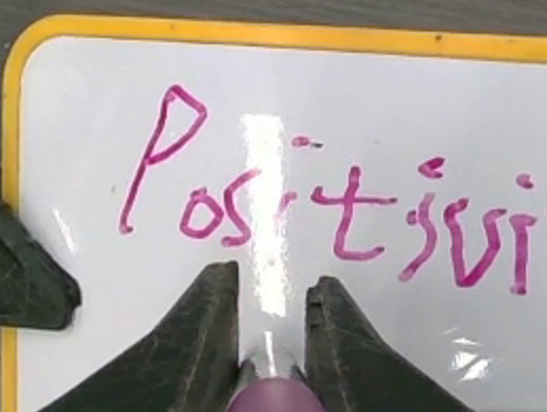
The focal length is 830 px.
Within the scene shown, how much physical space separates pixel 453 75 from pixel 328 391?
0.371 ft

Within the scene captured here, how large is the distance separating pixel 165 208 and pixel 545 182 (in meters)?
0.10

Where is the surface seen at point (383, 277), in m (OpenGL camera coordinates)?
(0.027, -0.017, -0.201)

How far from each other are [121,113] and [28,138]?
33 mm

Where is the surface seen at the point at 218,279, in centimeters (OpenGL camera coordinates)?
(-0.9, -1.2, -14.1)

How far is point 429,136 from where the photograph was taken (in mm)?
191

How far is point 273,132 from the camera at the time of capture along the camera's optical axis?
20.7cm

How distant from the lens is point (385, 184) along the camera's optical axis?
197 millimetres

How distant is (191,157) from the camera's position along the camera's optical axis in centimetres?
21.8

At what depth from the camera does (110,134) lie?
22.7 cm

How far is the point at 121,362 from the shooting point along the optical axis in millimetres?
101

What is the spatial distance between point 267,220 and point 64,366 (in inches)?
3.19

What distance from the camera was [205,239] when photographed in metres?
0.22

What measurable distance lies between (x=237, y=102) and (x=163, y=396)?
0.13 m

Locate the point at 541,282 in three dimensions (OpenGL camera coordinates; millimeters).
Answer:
(60, -17, -186)

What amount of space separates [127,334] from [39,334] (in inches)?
1.25

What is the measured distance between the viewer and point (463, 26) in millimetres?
361

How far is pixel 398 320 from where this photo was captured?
0.659ft
